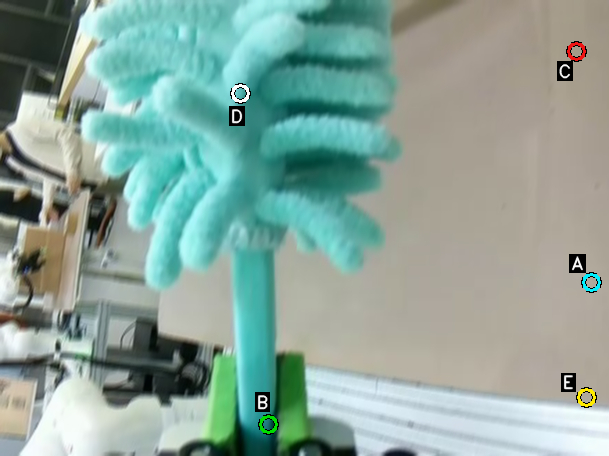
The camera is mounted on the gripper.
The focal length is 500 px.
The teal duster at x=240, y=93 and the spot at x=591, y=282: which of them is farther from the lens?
spot at x=591, y=282
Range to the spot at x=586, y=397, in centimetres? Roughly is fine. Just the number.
36
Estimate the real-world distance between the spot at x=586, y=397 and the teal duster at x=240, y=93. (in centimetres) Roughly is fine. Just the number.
40
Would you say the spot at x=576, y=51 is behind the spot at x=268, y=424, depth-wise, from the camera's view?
yes
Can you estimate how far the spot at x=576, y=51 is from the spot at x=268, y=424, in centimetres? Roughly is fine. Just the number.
46
